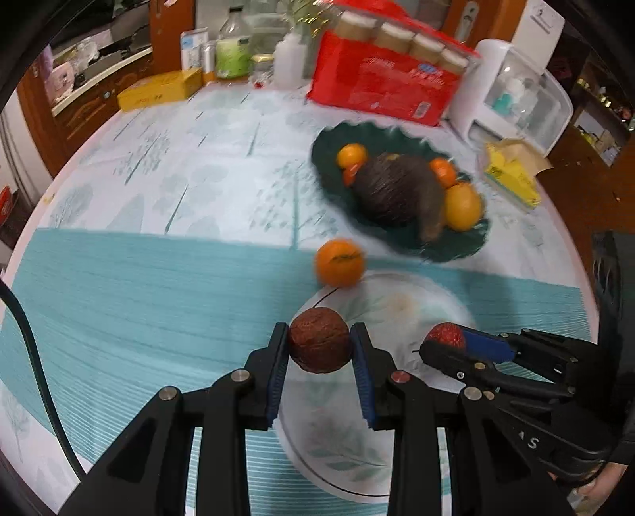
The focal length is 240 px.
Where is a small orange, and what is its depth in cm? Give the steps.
Location: (340, 264)
Edges: (314, 263), (364, 263)
Span in pixels = 364 - 314 = 50 px
True span ~ 3.8 cm
Distance from the camera = focal length * true span / span in pixels = 240 * 3.8 / 50 = 18.2 cm
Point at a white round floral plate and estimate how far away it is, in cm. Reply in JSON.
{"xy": [325, 436], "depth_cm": 14.3}
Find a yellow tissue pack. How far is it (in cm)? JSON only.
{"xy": [512, 164], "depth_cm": 30.4}
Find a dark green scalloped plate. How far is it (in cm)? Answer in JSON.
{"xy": [453, 244], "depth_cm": 23.4}
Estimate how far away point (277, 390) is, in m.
0.079
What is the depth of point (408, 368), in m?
0.176
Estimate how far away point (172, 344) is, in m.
0.157
